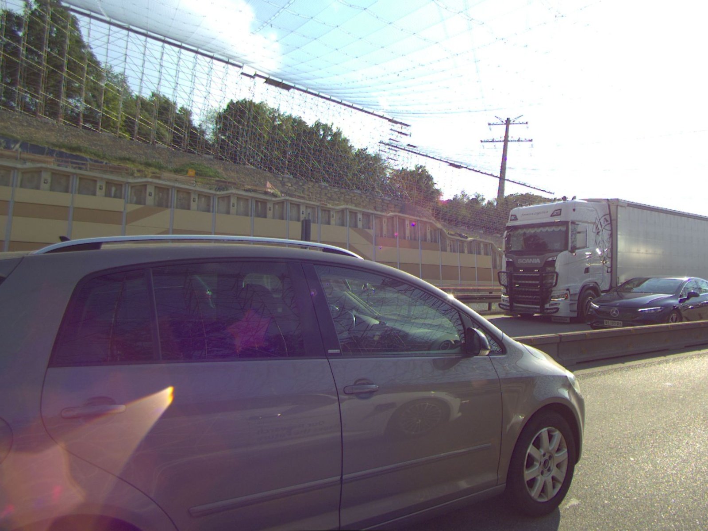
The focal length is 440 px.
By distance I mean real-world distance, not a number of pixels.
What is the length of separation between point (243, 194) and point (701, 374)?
2145 inches

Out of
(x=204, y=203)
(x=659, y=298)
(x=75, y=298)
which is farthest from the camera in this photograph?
(x=204, y=203)

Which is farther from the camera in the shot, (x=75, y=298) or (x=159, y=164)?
(x=159, y=164)

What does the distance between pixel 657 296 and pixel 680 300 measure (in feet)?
2.22

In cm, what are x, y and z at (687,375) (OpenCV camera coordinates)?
(490, 156, 653)

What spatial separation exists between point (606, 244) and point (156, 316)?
15.7 m

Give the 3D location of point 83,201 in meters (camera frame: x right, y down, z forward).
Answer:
(-28.60, -6.52, 45.33)

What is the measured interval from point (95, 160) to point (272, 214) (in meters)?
21.3

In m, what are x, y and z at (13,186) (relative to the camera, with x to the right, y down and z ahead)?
(-33.62, -7.41, 42.11)

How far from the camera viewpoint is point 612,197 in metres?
14.9

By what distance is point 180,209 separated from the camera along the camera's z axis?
51.1 meters

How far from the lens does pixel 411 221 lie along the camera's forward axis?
74.4 m

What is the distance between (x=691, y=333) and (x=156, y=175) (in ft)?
196

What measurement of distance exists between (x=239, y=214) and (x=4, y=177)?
78.5ft

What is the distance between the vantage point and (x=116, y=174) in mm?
47228

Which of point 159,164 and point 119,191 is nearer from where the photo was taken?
point 119,191

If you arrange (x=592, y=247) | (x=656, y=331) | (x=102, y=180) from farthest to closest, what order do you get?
1. (x=102, y=180)
2. (x=592, y=247)
3. (x=656, y=331)

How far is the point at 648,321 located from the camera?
10.7m

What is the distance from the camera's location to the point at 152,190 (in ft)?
165

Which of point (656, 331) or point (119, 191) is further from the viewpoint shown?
point (119, 191)

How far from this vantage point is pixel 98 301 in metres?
1.72

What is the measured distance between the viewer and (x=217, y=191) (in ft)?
178

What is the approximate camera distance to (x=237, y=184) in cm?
5762
